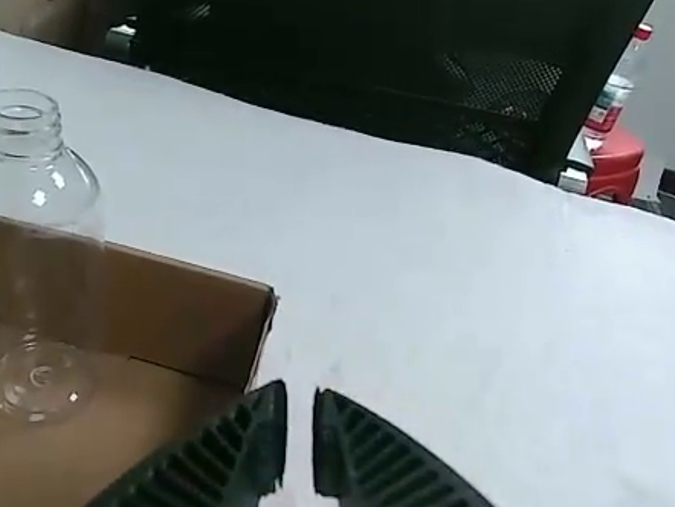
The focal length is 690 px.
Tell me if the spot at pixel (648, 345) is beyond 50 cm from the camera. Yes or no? no
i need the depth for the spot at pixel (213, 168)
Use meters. 0.378 m
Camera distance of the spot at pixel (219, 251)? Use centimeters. 32.4 cm
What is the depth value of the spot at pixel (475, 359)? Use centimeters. 30.8 cm
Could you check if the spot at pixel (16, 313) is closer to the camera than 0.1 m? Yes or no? no
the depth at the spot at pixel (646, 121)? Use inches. 81.6 in
